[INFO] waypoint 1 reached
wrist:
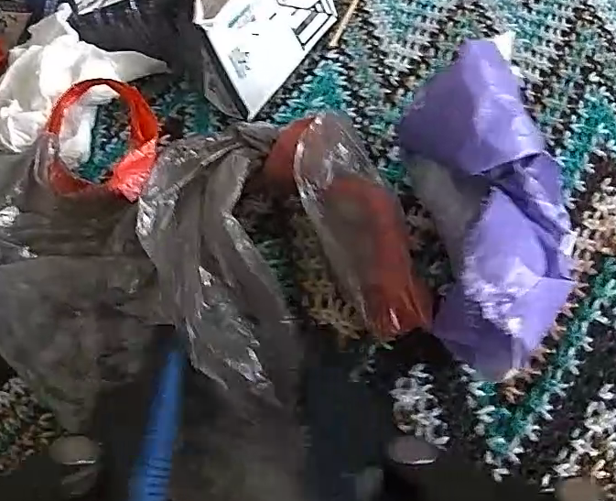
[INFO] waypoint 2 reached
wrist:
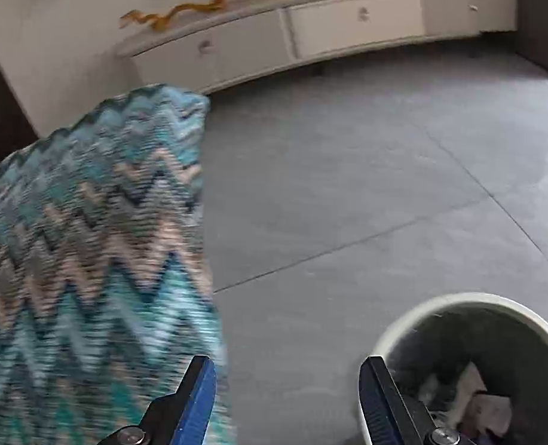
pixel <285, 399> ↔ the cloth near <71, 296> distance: 466 mm.
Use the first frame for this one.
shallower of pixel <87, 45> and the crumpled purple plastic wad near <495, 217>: The crumpled purple plastic wad near <495, 217>.
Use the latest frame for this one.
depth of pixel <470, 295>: 364 mm.
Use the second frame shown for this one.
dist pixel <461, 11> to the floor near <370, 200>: 1194 mm.
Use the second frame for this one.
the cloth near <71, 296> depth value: 219 mm.
